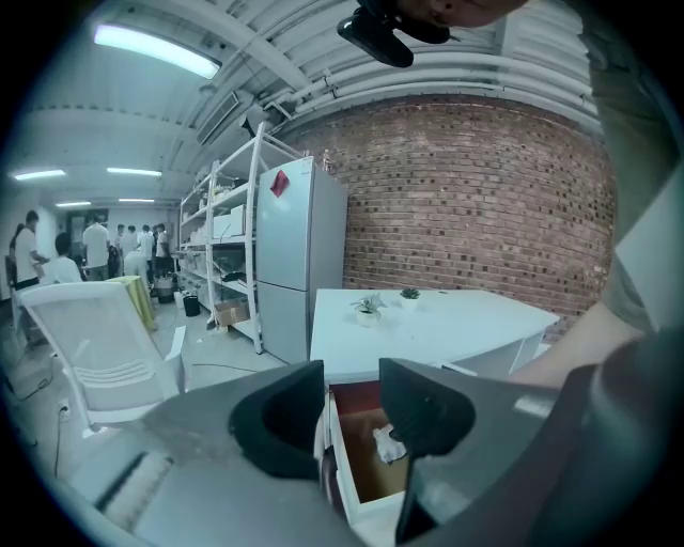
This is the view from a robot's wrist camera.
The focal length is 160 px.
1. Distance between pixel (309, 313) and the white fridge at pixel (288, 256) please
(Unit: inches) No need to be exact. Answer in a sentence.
A straight line from pixel (309, 313) to the white fridge at pixel (288, 256) would be 15 inches long.
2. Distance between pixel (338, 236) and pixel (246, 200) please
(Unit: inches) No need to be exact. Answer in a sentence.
A straight line from pixel (338, 236) to pixel (246, 200) would be 38 inches long.
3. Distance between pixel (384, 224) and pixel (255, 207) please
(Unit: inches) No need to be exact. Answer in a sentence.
A straight line from pixel (384, 224) to pixel (255, 207) would be 41 inches long.
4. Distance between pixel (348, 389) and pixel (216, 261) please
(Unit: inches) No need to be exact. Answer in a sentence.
A straight line from pixel (348, 389) to pixel (216, 261) would be 84 inches long.
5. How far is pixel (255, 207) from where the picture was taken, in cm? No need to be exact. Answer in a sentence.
Along the camera's viewing axis, pixel (255, 207) is 112 centimeters out.
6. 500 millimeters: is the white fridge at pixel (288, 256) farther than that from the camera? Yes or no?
yes
